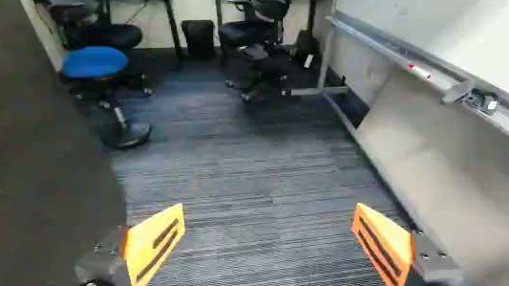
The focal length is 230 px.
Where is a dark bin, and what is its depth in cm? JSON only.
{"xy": [199, 32], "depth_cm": 265.1}
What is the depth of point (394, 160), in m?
1.310
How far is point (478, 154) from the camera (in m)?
0.880
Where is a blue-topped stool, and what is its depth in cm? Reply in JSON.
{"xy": [93, 68], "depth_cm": 122.2}
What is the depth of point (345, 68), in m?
2.158
